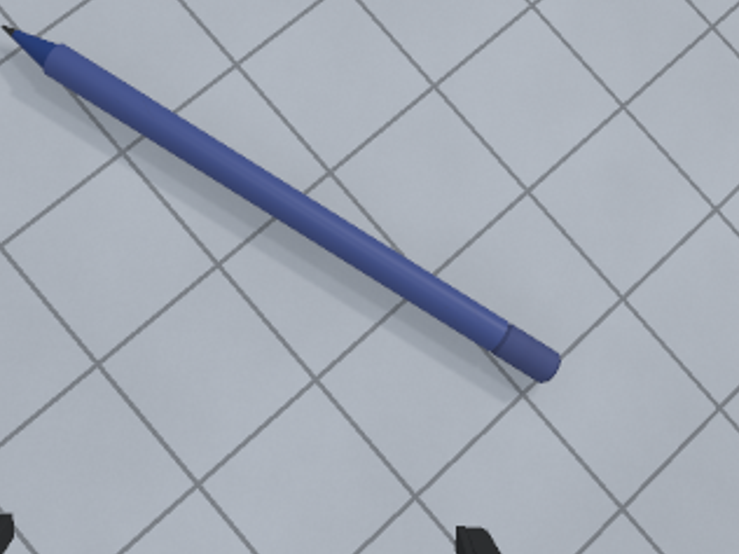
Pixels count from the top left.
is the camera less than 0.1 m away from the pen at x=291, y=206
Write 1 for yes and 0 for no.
0
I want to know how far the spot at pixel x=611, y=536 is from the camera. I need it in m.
0.179
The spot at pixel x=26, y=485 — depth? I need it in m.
0.159
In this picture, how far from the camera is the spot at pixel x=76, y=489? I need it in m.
0.161
